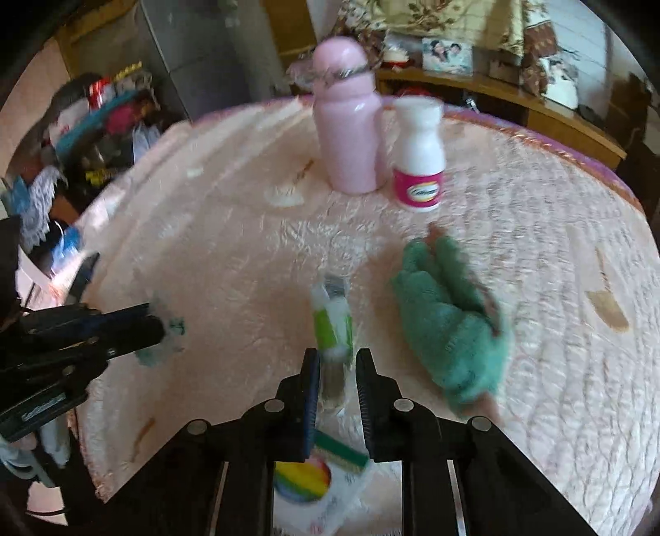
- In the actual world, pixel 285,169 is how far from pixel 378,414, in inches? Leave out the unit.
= 13.1
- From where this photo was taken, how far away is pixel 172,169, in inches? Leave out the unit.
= 15.8
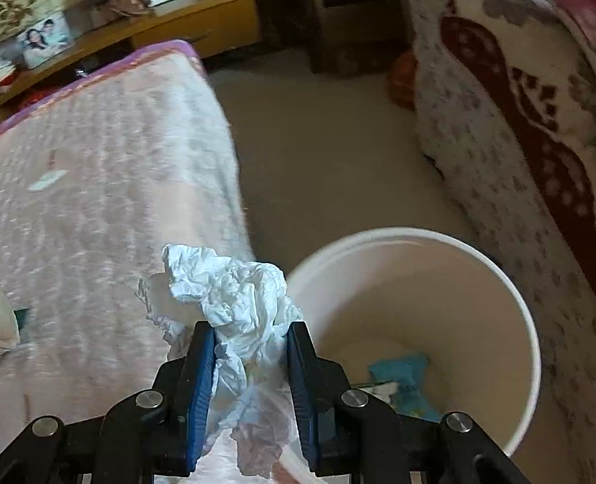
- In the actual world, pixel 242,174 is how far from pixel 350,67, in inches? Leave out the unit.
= 26.0
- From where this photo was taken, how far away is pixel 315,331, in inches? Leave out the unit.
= 16.4
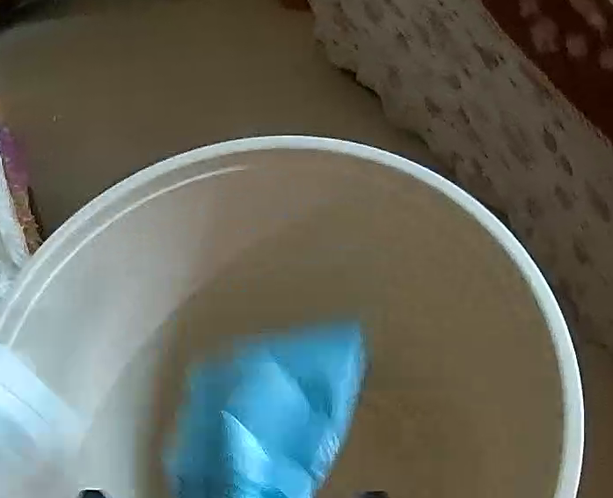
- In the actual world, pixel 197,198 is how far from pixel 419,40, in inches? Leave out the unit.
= 16.2
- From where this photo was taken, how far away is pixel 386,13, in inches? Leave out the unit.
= 24.3
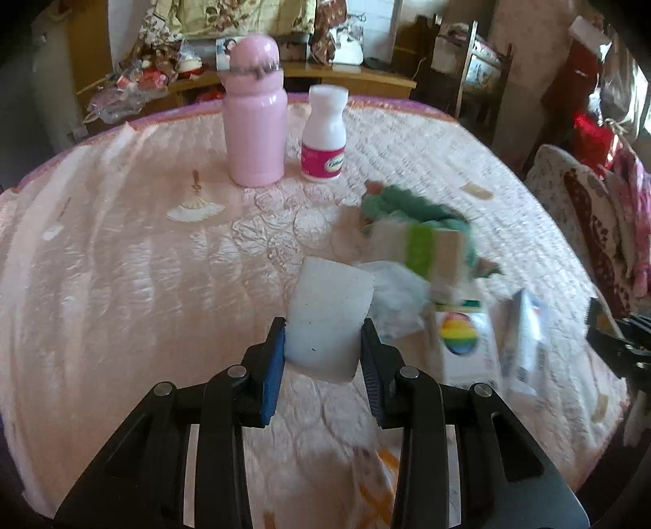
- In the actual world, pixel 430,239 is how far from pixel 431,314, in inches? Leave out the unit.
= 2.1
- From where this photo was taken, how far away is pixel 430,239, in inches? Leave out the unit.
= 6.8
